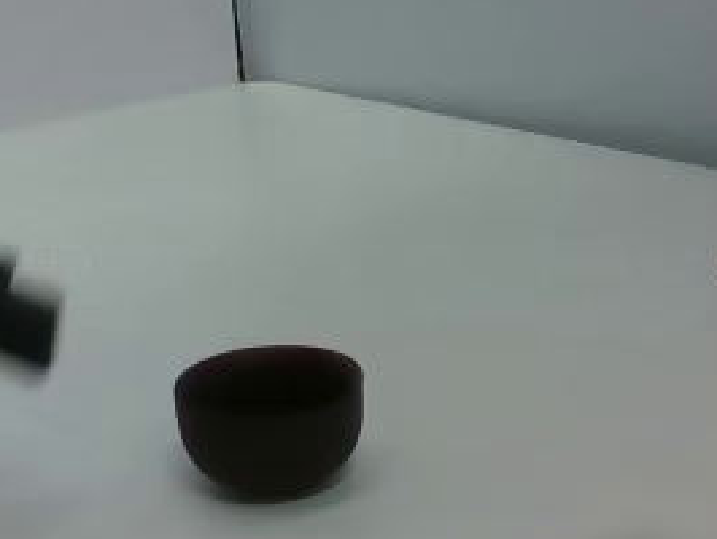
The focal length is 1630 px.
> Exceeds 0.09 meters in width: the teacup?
No.
